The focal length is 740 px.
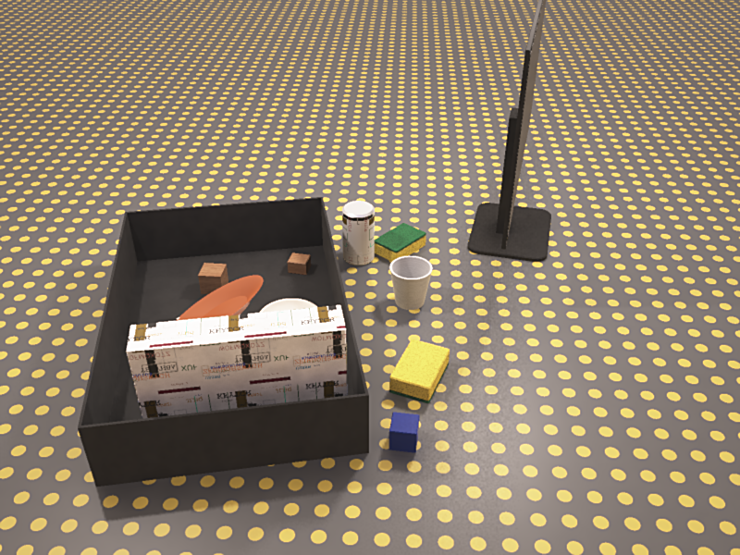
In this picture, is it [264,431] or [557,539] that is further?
[264,431]

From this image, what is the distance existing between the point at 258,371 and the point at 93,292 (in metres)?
0.573

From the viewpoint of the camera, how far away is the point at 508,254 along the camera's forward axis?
1.563 metres

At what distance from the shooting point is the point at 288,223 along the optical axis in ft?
5.113

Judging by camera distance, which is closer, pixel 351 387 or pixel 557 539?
pixel 557 539

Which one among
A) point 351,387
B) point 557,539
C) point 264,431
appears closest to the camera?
point 557,539

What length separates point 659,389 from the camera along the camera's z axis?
1.237m

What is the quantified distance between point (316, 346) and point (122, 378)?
409 mm

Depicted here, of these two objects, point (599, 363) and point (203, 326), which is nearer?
point (203, 326)

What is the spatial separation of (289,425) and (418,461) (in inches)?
8.01

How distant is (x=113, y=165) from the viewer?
1933 mm

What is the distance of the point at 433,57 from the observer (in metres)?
2.653

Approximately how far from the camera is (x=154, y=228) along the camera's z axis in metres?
1.514

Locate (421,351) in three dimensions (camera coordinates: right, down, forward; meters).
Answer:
(0.088, 0.127, 1.262)

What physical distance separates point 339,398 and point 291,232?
1.971 feet

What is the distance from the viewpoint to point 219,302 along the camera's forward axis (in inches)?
50.20

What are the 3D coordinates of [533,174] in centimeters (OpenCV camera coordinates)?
(41.9, -26.4, 189.3)

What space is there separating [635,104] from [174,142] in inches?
54.81

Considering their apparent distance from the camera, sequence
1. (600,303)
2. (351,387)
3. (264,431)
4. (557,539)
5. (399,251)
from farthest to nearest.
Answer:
(399,251) > (600,303) > (351,387) > (264,431) > (557,539)

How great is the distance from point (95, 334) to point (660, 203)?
1.301m

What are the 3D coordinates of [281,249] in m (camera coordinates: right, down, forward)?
(-0.190, -0.061, 1.591)

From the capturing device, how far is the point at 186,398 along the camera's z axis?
106.0 cm

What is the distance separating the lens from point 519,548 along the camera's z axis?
98.6 cm
